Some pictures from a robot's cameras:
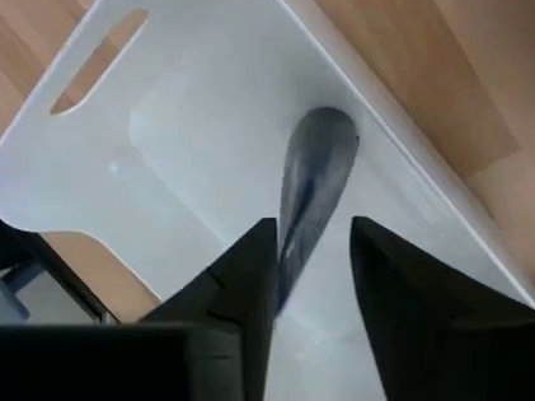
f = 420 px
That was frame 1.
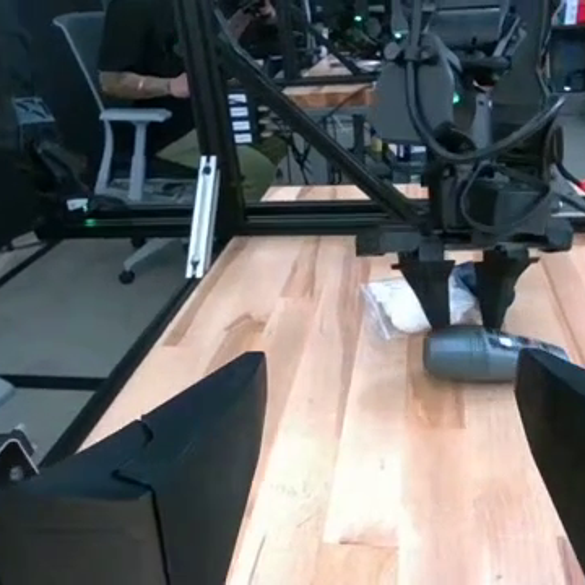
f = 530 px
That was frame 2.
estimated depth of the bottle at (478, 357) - 0.396 m
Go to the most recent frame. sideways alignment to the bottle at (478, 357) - right 0.083 m
